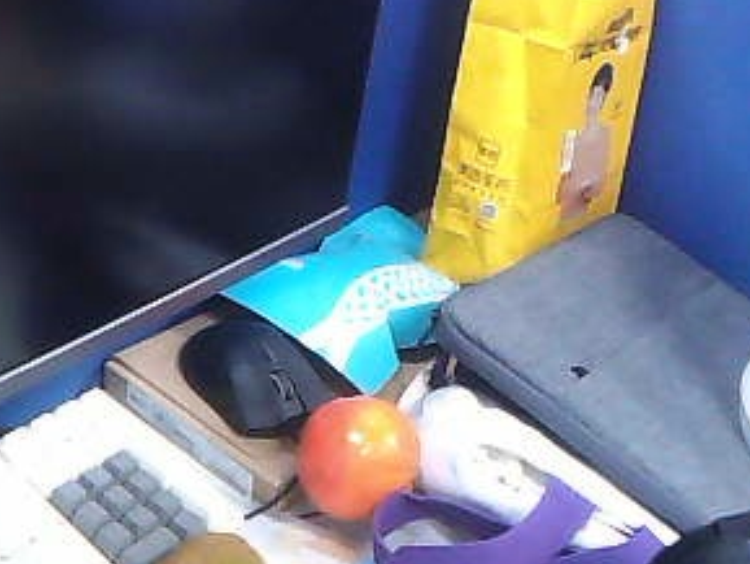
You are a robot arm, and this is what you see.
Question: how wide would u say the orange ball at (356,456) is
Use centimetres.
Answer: 7.3 centimetres

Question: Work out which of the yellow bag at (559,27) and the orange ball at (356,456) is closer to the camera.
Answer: the orange ball

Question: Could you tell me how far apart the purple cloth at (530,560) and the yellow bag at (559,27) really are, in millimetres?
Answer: 382 millimetres

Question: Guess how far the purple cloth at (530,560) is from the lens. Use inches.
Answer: 25.7 inches

